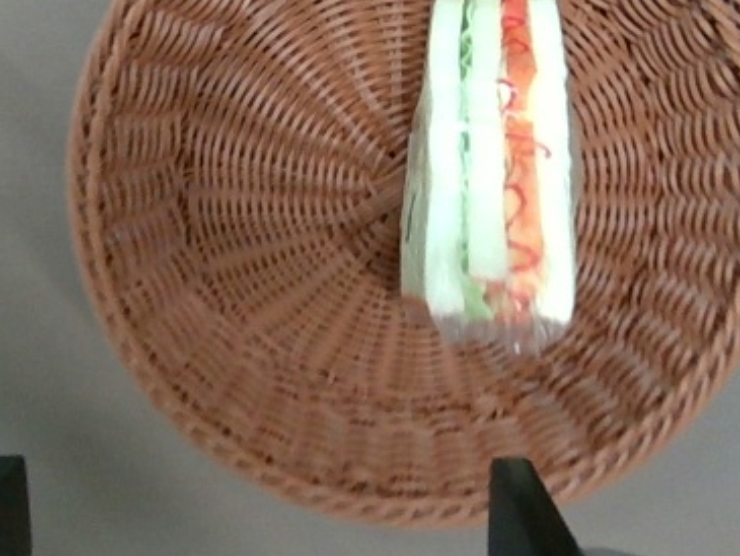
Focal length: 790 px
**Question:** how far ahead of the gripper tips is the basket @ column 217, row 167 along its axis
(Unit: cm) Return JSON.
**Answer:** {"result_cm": 21.3}

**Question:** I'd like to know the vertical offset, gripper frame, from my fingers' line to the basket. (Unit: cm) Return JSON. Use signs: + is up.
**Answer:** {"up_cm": 4.1}

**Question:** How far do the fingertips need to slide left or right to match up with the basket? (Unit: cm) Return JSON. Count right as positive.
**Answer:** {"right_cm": -3.6}

